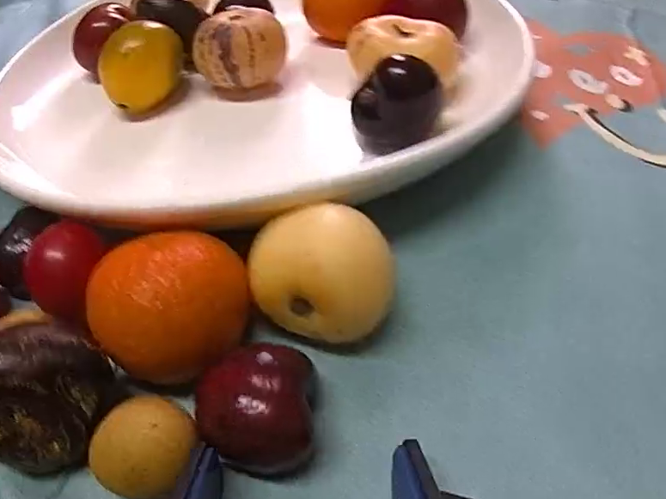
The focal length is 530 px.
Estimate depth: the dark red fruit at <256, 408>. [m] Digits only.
0.117
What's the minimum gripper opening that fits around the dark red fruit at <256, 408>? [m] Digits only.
0.027
